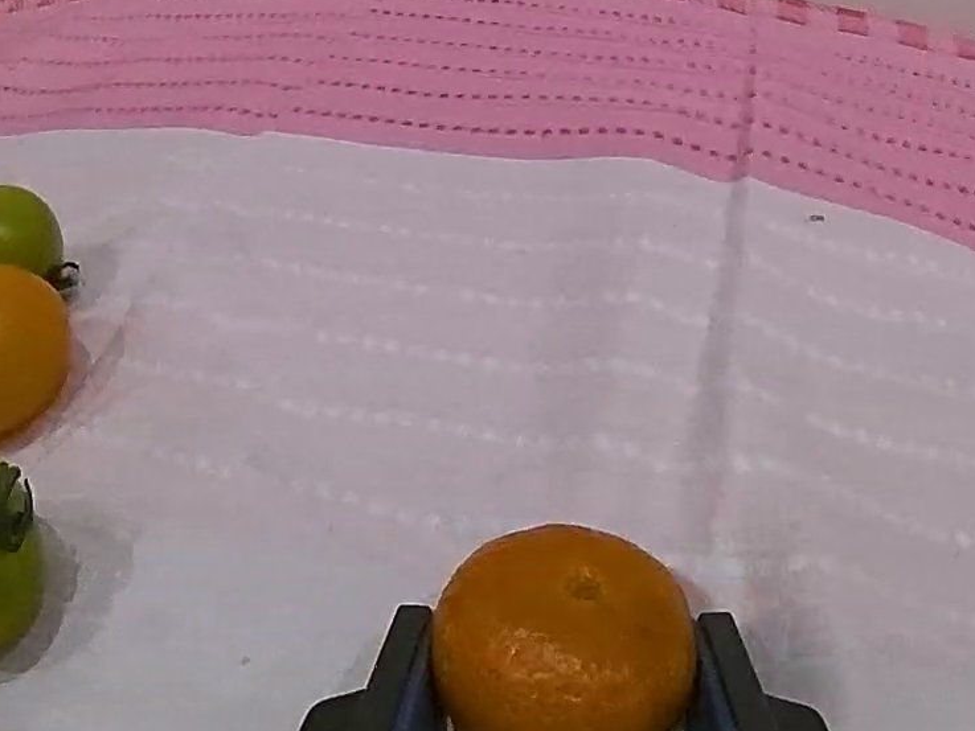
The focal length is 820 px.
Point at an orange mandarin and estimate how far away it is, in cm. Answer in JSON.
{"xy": [562, 652], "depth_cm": 9.9}
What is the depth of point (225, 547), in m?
0.138
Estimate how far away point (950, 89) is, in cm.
26.0
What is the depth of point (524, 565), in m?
0.109
